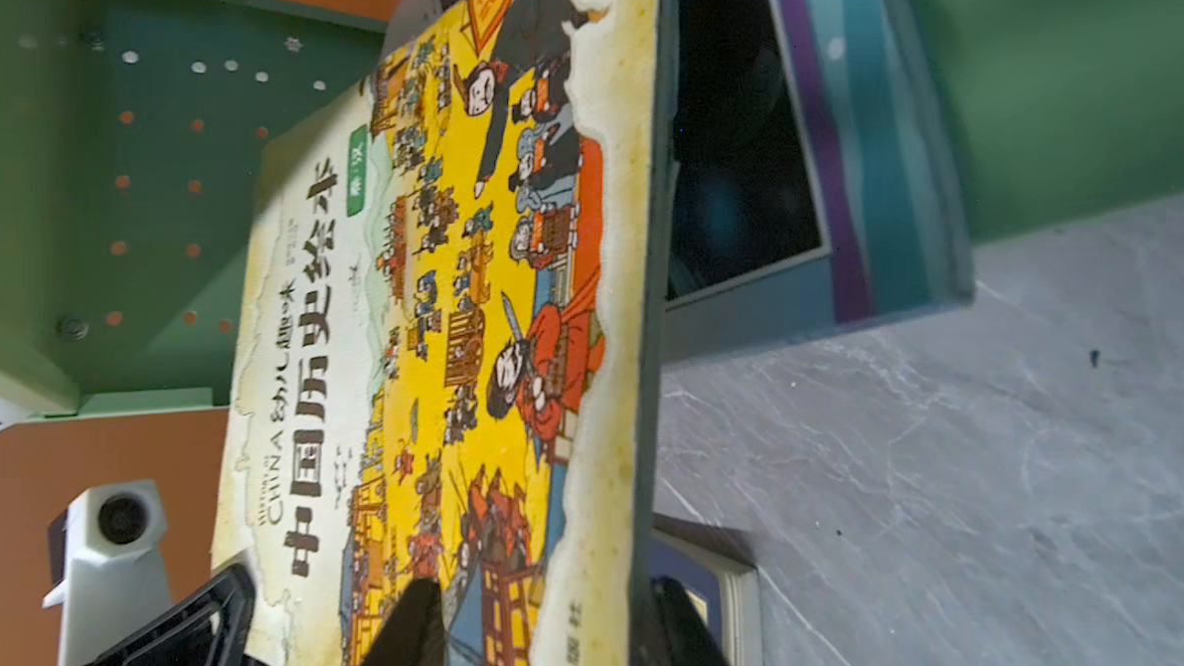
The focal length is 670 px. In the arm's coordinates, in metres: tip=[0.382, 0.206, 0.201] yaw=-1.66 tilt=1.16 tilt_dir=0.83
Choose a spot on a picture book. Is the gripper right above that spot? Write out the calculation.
Picture book: pixel (438, 439)
Going straight down, the gripper lands at: (603, 602)
Error right in the image ≈ -0.062 m
Error up in the image ≈ 0.013 m
Image right, in the arm's axes = (cos(yaw), sin(yaw)) = (cos(-1.66), sin(-1.66)) = (-0.089, -0.996)
Image up, in the arm's axes = (-sin(yaw), cos(yaw)) = (0.996, -0.089)
Move = error right * image right + error up * image up = -0.062 * (-0.089, -0.996) + 0.013 * (0.996, -0.089) = (0.018, 0.061) m
New position = tip + move = (0.382, 0.206) + (0.018, 0.061) = (0.400, 0.267) m
Length of the move = sqrt(0.018^2 + 0.061^2) = 0.064 m
Lined up (within 0.02 m)? 0.064 >= 0.02, so no
